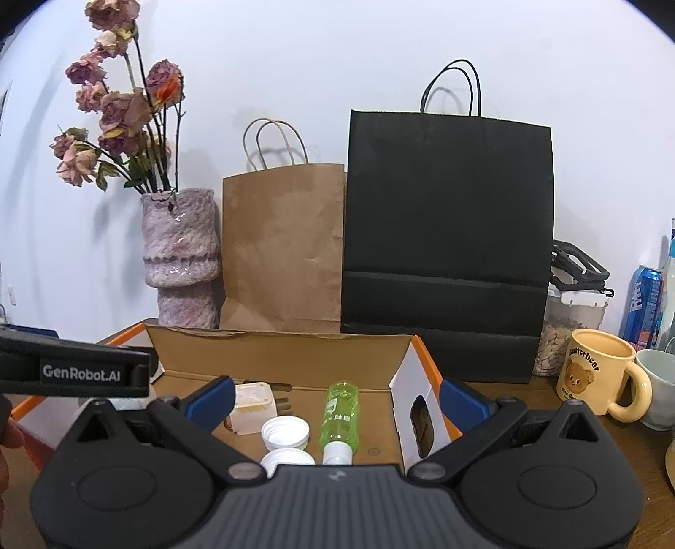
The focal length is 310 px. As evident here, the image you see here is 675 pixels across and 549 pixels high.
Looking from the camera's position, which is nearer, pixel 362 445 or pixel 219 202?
pixel 362 445

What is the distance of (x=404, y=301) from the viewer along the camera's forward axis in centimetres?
36.8

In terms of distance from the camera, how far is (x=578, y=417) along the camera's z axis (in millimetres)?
71

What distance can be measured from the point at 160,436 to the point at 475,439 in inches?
3.38

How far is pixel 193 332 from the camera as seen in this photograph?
340 mm

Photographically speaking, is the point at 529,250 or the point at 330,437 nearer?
the point at 330,437

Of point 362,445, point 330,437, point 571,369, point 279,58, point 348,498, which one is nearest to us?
point 348,498

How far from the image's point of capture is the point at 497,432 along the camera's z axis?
0.070 m

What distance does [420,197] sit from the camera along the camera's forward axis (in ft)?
1.106

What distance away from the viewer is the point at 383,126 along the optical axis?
0.328m

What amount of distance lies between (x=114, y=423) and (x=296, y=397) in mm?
280

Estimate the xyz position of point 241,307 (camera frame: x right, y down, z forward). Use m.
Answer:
(-0.155, 0.003, 0.481)

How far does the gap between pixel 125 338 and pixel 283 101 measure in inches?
16.89

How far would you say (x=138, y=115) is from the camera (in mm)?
298

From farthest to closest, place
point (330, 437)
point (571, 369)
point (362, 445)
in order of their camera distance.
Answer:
point (571, 369) > point (362, 445) > point (330, 437)

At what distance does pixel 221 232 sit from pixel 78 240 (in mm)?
529

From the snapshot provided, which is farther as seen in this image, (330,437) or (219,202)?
(219,202)

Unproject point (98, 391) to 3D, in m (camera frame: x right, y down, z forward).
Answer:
(-0.096, 0.034, 0.095)

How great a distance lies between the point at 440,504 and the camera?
4.6 centimetres

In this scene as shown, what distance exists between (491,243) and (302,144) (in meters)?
0.317

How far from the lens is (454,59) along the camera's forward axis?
14.04 inches

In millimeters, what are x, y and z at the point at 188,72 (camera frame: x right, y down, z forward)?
(-302, -466, 445)

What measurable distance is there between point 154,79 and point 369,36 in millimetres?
339
